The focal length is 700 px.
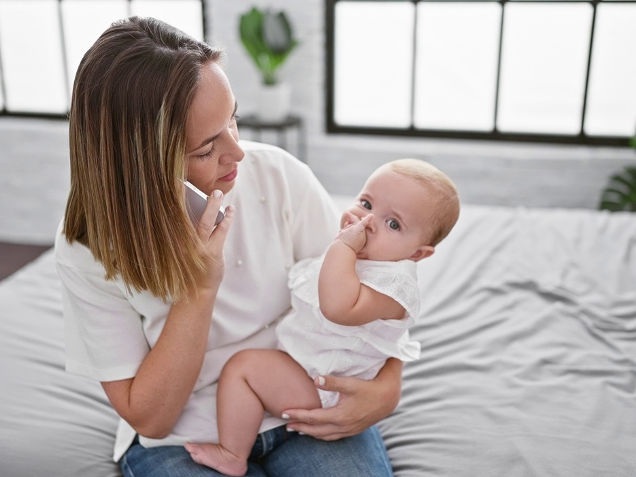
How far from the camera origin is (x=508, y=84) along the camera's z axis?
140 inches

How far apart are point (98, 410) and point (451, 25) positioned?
2.68 meters

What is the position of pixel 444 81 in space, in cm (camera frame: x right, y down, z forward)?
(64, -80, 362)

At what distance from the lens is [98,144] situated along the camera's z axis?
1109 mm

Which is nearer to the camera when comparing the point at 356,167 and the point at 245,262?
the point at 245,262

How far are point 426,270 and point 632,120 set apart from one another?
1.99 metres

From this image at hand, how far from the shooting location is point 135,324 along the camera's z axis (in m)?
1.28

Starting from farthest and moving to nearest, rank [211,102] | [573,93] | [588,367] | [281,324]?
[573,93]
[588,367]
[281,324]
[211,102]

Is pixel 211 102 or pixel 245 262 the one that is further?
pixel 245 262

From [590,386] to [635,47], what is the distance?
2.38 meters

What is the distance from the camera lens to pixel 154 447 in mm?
1331

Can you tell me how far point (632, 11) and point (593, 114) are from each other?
50 centimetres

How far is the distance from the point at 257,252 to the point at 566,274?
1064mm

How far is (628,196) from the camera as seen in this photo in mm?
3210

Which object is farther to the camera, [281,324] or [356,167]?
[356,167]

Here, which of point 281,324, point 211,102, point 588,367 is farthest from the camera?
point 588,367

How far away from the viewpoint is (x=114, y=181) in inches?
44.3

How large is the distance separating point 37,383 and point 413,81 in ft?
8.30

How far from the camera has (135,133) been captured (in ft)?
3.59

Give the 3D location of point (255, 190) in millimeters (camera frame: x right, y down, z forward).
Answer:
(-128, -97, 1428)

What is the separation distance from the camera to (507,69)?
3.53 metres

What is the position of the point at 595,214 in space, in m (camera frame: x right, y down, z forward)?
(0.96, -0.08, 2.49)

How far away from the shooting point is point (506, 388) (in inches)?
62.9
